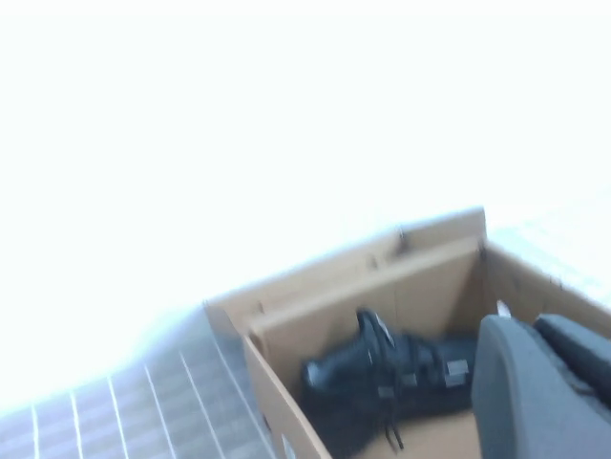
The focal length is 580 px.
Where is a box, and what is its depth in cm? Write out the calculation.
Pixel: (232, 311)
Endpoints: (210, 322), (484, 216)
Size in pixels = √((484 - 210)² + (322 - 216)²) = 294 px
Real size ≈ 37.2 cm
Distance from the camera = focal length × real size / size in pixels = 580 × 37.2 / 294 = 73.4 cm
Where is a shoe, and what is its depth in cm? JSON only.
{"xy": [385, 378], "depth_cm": 59.1}
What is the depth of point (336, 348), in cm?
65.8
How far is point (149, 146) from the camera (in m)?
0.67
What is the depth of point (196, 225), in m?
0.73
